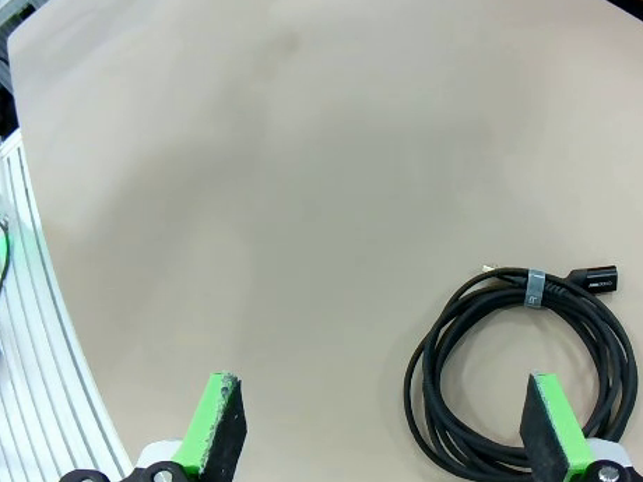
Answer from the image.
Question: What's the distance from my viewpoint to the spot at (161,155)?
1: 47.6 centimetres
2: 99.0 centimetres
Answer: 1

Question: What's the distance from my viewpoint to the spot at (150,168)?
1: 47.3 centimetres
2: 103.0 centimetres
3: 69.8 centimetres
4: 32.0 centimetres
Answer: 1

Question: What's the distance from my viewpoint to the spot at (306,306)?
1: 19.7 centimetres
2: 35.6 centimetres
Answer: 2

